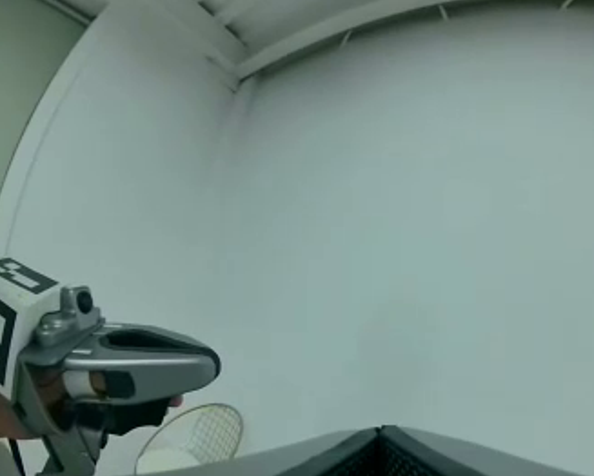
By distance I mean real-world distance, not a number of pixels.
- how far is it the spot at pixel x=371, y=93 to the spot at pixel x=206, y=253
- My estimate is 4.1 ft.
- Estimate how far from the lens the spot at pixel x=264, y=358 is.
- It's 3.8 ft away.
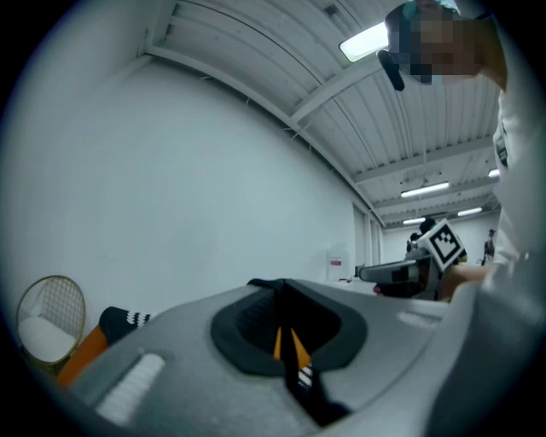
- how far is it the spot at pixel x=261, y=101 to the spot at pixel x=201, y=183
- My estimate is 4.7 ft.
- Estimate how far from the lens the spot at pixel x=200, y=253 is.
- It's 2.8 ft away.
